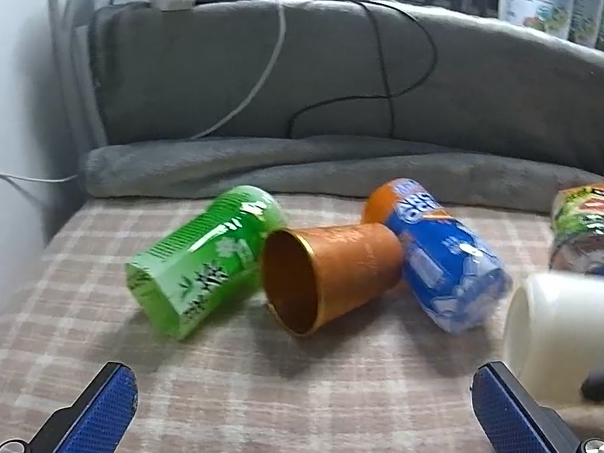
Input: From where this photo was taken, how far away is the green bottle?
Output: about 25.0cm
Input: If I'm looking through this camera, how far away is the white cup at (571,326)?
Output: about 15.5cm
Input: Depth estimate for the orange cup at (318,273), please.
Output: about 23.1cm
